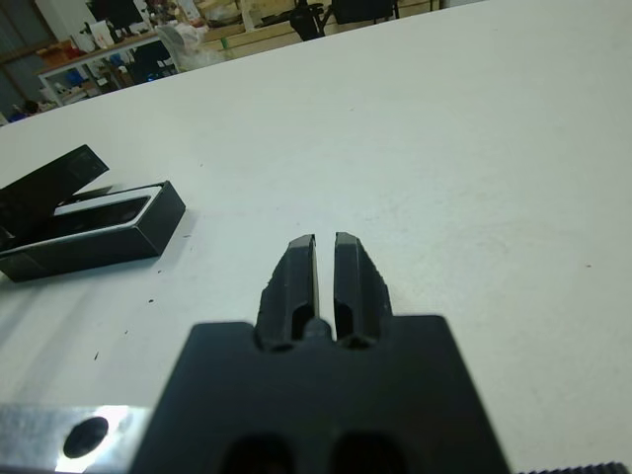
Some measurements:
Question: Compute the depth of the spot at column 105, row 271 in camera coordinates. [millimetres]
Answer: ~173mm

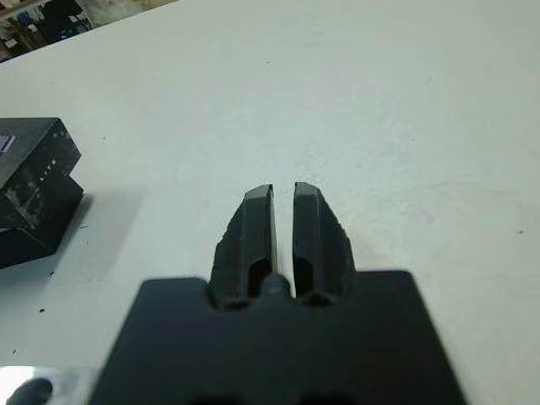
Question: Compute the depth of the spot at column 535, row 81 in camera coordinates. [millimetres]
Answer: ~154mm

